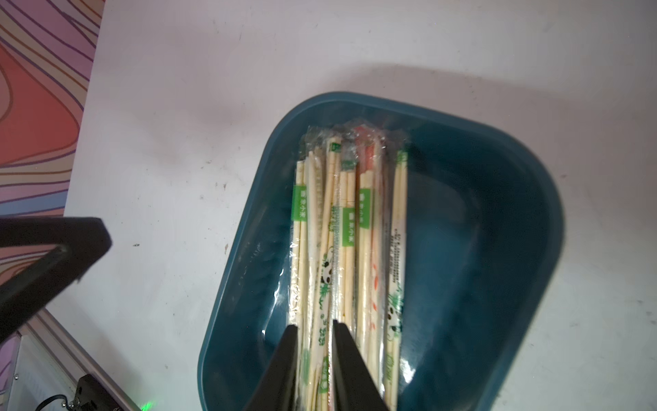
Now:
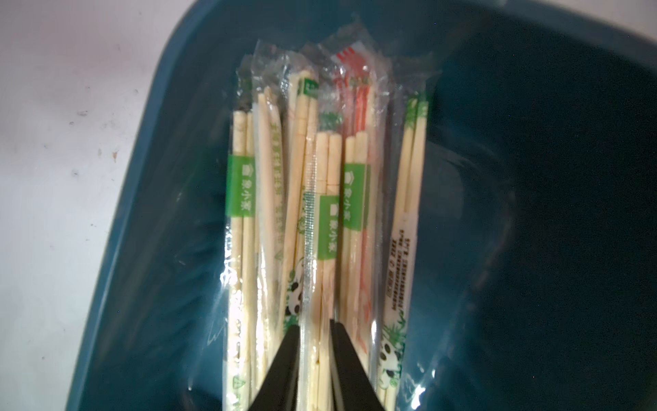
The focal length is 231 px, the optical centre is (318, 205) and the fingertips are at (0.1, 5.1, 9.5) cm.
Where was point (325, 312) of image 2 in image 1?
[348, 280]
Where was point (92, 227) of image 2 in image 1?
[208, 230]
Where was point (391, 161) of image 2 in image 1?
[390, 187]
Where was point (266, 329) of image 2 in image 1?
[311, 292]
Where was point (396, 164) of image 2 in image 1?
[392, 189]
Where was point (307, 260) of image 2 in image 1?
[335, 248]
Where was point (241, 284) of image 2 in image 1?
[298, 263]
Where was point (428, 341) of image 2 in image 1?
[426, 313]
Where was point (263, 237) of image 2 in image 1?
[310, 233]
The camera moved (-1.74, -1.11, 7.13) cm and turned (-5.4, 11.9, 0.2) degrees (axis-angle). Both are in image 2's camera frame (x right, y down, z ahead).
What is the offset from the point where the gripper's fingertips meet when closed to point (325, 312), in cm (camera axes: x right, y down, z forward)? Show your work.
Match in image 1: (348, 280)
Lens distortion: small
With the camera's turn undone = (348, 280) rotated by (5.4, -11.9, -0.2) degrees = (300, 256)
Shift in y = 256 - 312 = -56 px
Pixels from centre = 256 - 205 = 51 px
Depth = (focal length * move down - pixels from centre * move ahead) / shift = (231 * (-1.11) - 51 * 7.13) / (-56) = (-256.41 - 363.63) / (-56) = -620.04 / (-56) = 11.1 cm
Right of the camera ~ 0.3 cm
Down from the camera ~ 4.8 cm
Offset = (right, down, depth) - fingertips = (0.3, 4.8, 11.1) - (0.1, 5.1, 9.5) = (0.2, -0.3, 1.6) cm
Between the fingers? no
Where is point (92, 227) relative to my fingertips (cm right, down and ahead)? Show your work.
Match in image 1: (208, 230)
Lens distortion: small
With the camera's turn undone = (208, 230) rotated by (5.4, -11.9, -0.2) degrees = (143, 210)
Shift in x = 143 - 92 = 51 px
Pixels from centre = 143 - 318 = -175 px
Depth = (focal length * move right - pixels from centre * move ahead) / shift = (231 * (-1.74) - (-175) * 7.13) / 51 = (-401.94 - (-1247.75)) / 51 = 845.81 / 51 = 16.6 cm
Right of the camera ~ -16.4 cm
Down from the camera ~ 1.5 cm
Offset = (right, down, depth) - fingertips = (-16.4, 1.5, 16.6) - (0.1, 5.1, 9.5) = (-16.5, -3.6, 7.1) cm
Between the fingers? no
